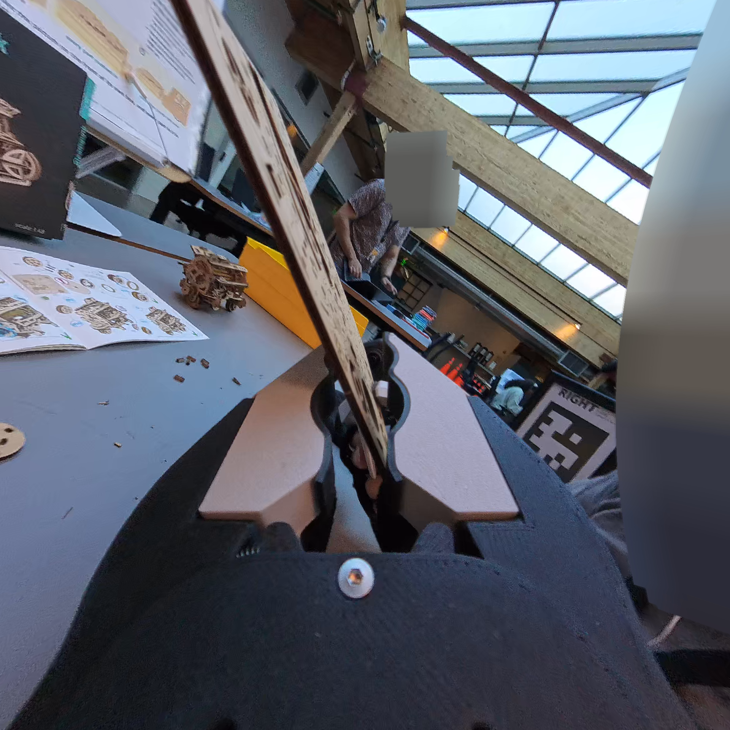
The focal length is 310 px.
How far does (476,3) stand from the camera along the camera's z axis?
3868 mm

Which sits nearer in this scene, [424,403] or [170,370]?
[424,403]

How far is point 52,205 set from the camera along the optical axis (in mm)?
321

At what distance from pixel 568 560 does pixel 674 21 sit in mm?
6158

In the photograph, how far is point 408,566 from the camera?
0.052 meters

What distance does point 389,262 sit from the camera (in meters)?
2.475

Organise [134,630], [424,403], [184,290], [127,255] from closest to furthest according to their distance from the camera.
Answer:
[134,630] → [424,403] → [184,290] → [127,255]

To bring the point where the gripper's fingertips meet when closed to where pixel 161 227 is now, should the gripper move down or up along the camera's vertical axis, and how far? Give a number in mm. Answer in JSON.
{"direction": "up", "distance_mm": 289}

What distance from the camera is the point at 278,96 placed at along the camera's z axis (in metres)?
4.582

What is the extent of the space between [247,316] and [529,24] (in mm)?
5943

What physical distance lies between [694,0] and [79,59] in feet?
19.059

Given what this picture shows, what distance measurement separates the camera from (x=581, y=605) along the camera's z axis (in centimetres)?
5.0

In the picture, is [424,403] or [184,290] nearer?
[424,403]

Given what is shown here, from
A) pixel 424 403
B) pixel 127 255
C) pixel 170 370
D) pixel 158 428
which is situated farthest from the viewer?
pixel 127 255

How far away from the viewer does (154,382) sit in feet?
0.888

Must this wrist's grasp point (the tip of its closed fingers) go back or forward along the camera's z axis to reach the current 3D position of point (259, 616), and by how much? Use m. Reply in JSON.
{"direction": "back", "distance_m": 0.107}

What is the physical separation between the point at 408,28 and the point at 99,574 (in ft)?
18.543

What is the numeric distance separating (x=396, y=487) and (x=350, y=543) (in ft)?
0.752

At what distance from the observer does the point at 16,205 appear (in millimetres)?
297

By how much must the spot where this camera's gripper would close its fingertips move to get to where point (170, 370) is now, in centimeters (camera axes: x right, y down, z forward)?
(-18.8, 2.0, 14.5)

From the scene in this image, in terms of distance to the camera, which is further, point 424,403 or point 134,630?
point 424,403

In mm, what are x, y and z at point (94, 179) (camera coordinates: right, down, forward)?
(-2913, -2003, 3303)

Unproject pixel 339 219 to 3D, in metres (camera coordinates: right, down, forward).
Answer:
(-0.172, -0.980, 2.058)

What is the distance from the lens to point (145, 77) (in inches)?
15.83

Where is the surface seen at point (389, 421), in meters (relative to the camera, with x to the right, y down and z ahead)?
(0.016, 0.037, 0.204)

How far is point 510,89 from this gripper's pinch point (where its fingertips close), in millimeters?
5229

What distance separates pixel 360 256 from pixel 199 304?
1920 mm
